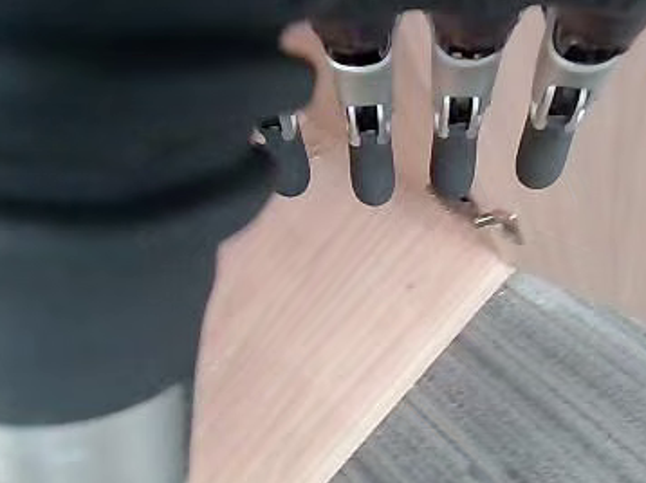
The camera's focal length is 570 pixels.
| the spot at <349, 101> distance from viewpoint | 167 millimetres |
| farther object (the spot at <46, 105> | the spot at <369, 271>) | The spot at <369, 271> |
| measured depth of the spot at <549, 354> | 674 millimetres |
| the spot at <206, 182> vs the spot at <347, 274> farther | The spot at <347, 274> |
